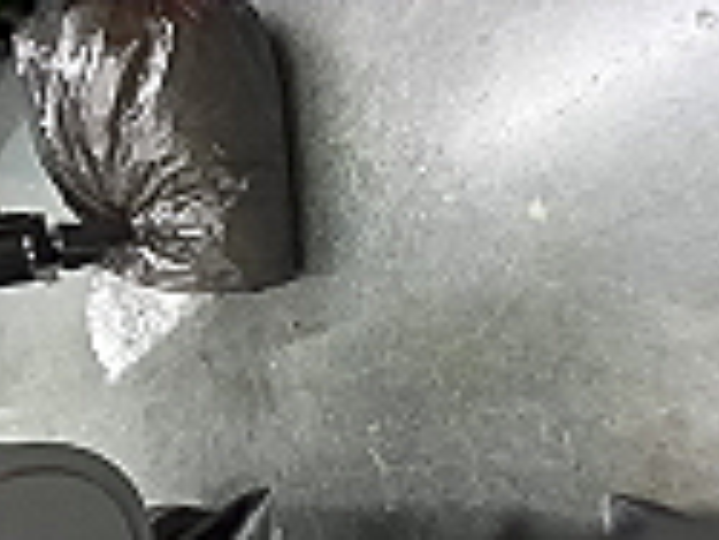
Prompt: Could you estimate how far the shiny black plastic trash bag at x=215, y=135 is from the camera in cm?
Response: 46.5 cm

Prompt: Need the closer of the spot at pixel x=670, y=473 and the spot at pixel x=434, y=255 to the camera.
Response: The spot at pixel x=670, y=473

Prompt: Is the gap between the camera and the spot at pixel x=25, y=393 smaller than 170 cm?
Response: Yes

